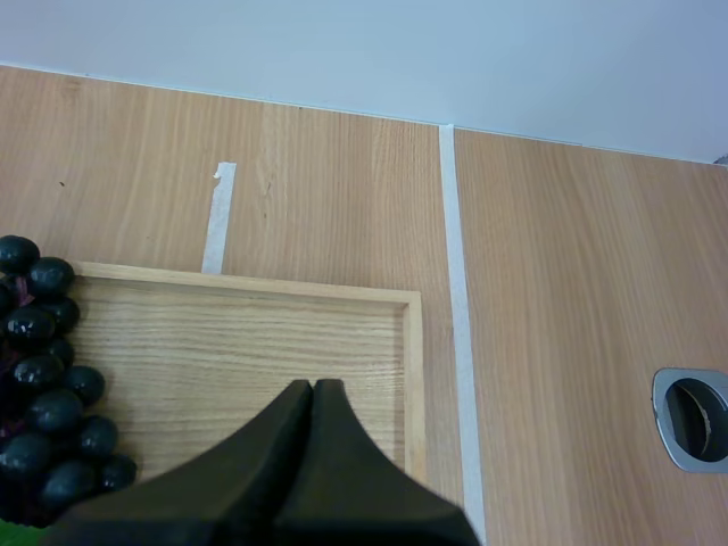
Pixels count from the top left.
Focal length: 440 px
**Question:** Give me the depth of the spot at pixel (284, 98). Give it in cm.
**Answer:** 33.1

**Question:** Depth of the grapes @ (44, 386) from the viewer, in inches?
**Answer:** 7.9

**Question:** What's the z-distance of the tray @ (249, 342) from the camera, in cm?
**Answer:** 25.8

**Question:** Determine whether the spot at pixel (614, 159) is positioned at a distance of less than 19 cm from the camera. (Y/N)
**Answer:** N

